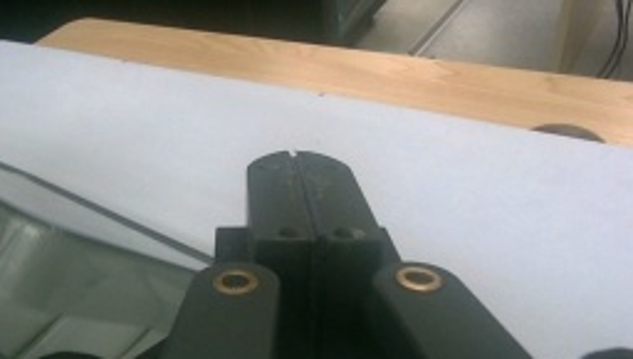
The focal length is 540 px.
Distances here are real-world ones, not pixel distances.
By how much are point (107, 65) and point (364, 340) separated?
0.45 m

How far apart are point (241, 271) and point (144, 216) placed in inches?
9.80

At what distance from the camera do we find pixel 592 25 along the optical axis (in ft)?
5.58

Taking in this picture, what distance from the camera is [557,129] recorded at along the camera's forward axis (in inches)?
14.16

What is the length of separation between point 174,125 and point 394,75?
0.18 metres

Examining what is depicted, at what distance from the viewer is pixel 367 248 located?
0.08 metres

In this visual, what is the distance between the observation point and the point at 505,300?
9.39 inches

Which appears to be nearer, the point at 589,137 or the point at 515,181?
the point at 515,181

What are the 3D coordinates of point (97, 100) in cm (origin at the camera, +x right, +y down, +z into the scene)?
(-17.8, -6.4, 42.3)

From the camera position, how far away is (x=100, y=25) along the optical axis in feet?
1.96

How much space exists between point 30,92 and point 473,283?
15.60 inches

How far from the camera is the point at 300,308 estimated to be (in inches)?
3.30

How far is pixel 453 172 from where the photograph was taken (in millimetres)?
307

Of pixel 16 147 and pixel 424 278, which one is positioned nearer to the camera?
pixel 424 278

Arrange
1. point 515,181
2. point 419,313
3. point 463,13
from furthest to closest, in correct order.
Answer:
point 463,13 → point 515,181 → point 419,313

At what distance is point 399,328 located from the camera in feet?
0.21

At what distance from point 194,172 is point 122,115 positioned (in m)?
0.11

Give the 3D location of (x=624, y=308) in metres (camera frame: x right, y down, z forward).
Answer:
(0.124, 0.053, 0.230)

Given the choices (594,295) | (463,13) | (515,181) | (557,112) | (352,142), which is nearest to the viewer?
(594,295)

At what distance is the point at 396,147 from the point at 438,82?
0.11 metres

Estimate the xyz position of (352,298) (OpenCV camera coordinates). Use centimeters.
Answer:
(0.5, 1.9, 8.4)

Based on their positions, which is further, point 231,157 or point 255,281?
point 231,157

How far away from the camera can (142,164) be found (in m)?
0.34
